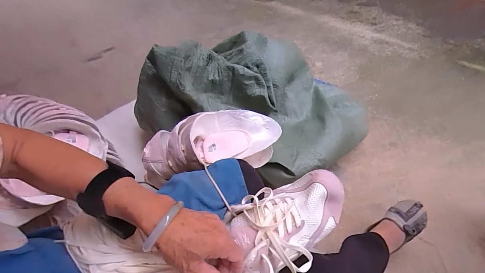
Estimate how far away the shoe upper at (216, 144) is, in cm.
58.6
